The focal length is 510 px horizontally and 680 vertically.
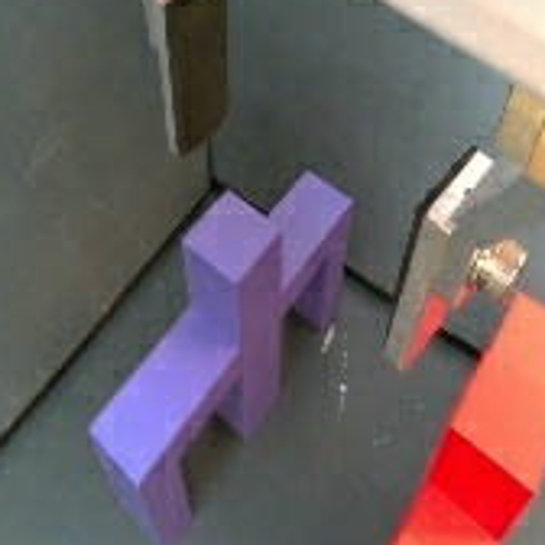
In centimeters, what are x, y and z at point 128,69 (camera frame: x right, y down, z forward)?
(-9.5, -9.9, 33.7)

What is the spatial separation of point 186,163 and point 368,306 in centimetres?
14.5

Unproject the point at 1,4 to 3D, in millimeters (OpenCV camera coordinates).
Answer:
(-153, -113, 290)

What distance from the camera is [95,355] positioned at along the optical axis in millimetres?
306

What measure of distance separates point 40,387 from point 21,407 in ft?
0.043

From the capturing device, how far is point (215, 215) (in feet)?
0.726

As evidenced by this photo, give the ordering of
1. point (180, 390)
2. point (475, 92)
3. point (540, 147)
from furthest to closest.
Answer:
1. point (475, 92)
2. point (180, 390)
3. point (540, 147)

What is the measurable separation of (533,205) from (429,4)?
0.140 feet

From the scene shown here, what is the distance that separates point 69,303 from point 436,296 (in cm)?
23.7

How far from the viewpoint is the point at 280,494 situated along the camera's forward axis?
0.857ft

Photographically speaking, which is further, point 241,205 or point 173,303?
point 173,303

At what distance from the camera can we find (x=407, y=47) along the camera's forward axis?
0.318m

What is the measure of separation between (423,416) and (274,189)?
0.492 feet

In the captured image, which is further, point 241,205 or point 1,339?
point 1,339

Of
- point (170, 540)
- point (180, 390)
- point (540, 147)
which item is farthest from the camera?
point (170, 540)

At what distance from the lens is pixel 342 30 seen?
1.102ft

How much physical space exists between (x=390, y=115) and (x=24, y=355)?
242 mm

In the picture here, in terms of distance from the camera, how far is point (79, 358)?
304 mm

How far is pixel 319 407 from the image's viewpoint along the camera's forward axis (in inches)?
11.32

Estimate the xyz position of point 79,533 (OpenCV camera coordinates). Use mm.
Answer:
(-99, 100, 250)

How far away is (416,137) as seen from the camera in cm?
31.4

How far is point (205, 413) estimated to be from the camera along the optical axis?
0.731ft

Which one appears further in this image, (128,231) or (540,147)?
(128,231)
